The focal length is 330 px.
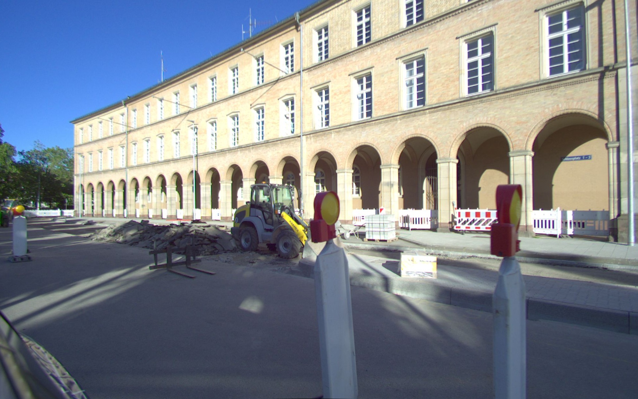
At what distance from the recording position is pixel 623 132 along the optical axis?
11226mm

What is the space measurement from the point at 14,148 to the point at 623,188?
236 ft

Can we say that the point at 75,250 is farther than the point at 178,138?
No

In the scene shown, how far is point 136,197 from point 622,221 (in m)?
48.2

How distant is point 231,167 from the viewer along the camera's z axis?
27150mm

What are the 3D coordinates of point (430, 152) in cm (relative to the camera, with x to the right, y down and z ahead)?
(679, -259, 1934)

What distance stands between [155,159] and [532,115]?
3354 centimetres

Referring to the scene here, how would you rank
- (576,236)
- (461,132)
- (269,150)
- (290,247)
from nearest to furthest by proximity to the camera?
1. (290,247)
2. (576,236)
3. (461,132)
4. (269,150)

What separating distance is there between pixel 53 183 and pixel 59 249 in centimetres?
7253

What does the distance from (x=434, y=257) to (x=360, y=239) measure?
447cm

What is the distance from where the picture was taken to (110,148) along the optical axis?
4193cm

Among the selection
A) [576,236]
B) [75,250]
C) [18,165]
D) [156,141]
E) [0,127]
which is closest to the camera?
[75,250]

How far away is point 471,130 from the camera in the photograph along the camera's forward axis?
1503 centimetres

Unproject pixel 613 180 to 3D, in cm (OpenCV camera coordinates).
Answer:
(1245, -73, 1378)

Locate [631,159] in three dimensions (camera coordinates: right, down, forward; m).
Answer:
(10.58, -1.28, 11.06)

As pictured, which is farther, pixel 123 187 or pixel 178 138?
pixel 123 187

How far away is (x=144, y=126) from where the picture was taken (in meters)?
36.9

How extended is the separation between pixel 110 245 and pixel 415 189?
51.8 ft

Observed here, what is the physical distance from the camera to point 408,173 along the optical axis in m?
20.1

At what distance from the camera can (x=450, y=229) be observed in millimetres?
15280

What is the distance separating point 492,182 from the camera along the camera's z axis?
16.9m

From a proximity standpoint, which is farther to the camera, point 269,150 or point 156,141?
point 156,141

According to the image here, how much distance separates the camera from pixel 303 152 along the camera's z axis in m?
21.6
